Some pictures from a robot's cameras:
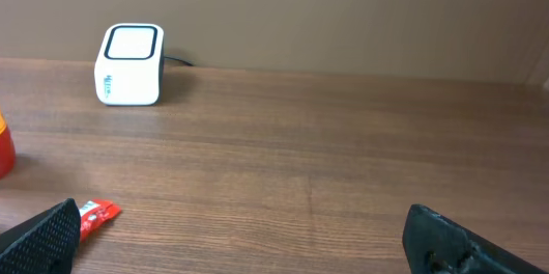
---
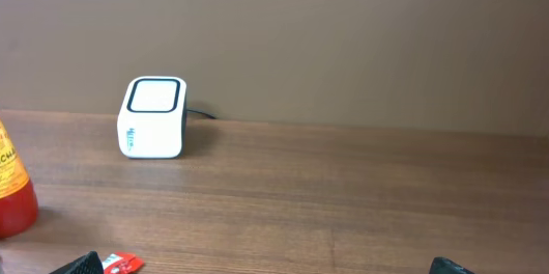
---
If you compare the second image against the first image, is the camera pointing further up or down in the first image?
down
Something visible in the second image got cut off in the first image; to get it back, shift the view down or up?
up
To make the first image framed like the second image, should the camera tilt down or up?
up
